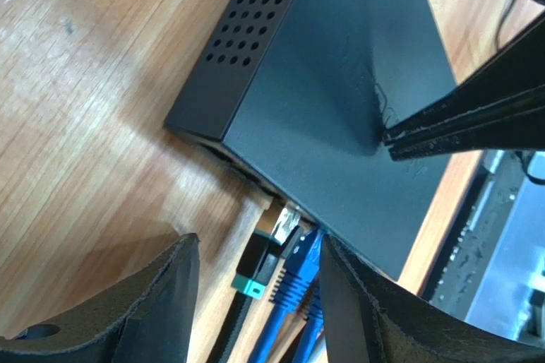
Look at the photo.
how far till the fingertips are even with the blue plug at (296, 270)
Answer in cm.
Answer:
approx. 0.9 centimeters
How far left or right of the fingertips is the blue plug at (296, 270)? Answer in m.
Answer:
right 0.015 meters
